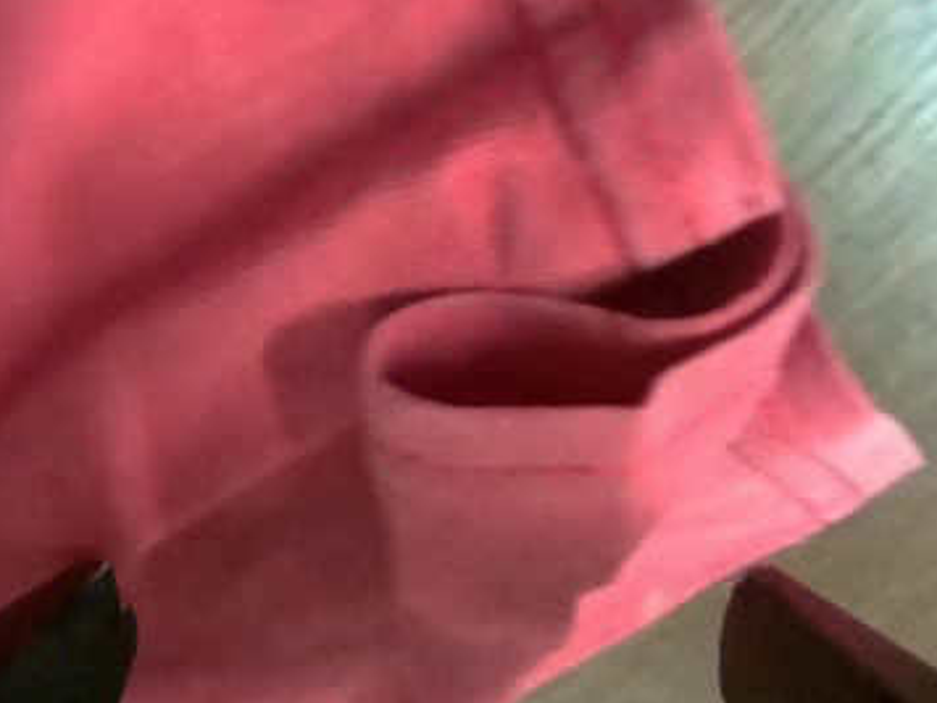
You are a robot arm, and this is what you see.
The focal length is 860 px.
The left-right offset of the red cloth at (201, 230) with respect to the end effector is 0.9 in to the left.
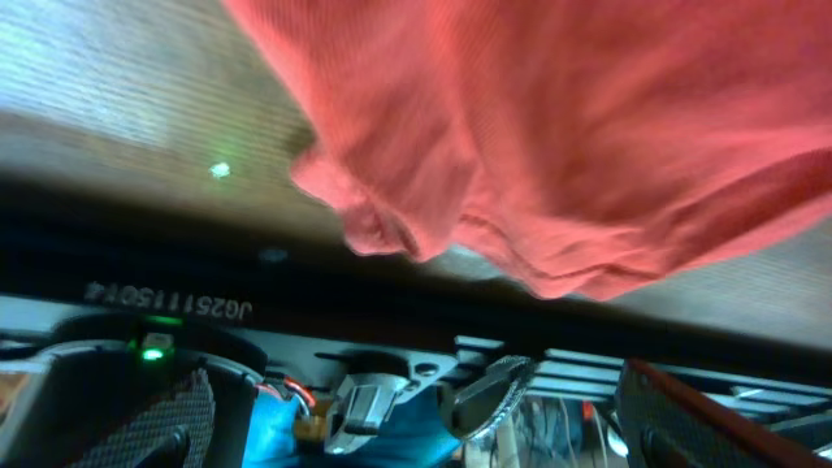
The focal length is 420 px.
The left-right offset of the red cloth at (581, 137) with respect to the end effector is 1.5 in to the right.
